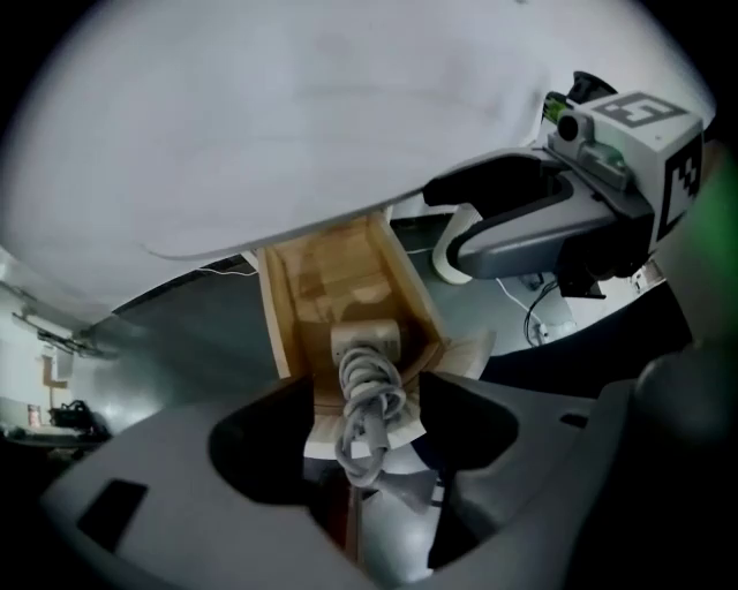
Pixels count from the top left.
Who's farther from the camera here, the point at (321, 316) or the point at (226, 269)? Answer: point at (226, 269)
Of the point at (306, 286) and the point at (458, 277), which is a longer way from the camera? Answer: point at (458, 277)
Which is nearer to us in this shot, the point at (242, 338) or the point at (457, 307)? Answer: point at (242, 338)
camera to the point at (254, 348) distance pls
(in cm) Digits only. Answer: 82.4
